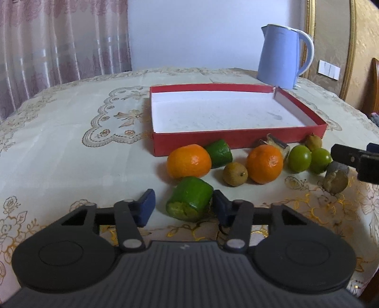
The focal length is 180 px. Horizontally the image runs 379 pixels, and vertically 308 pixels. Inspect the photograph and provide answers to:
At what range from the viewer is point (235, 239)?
0.063 metres

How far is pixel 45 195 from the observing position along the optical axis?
6.12 inches

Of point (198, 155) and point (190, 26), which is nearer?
point (198, 155)

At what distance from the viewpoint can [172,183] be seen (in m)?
0.185

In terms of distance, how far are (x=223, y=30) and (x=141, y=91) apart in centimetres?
90.5

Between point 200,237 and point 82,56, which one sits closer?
point 200,237

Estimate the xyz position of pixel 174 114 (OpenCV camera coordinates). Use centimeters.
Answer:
(-1.8, -6.4, 31.2)

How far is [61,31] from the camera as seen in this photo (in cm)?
60.5

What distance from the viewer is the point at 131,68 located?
4.147 ft

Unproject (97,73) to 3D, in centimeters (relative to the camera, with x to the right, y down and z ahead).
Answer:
(-58.6, -51.4, 100.4)

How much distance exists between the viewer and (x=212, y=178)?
7.54 inches

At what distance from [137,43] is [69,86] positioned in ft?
2.760

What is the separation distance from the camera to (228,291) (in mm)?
37

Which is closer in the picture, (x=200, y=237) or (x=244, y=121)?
(x=200, y=237)

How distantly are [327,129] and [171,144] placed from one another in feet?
1.158

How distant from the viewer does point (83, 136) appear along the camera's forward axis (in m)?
0.257

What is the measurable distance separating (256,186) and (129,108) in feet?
0.905
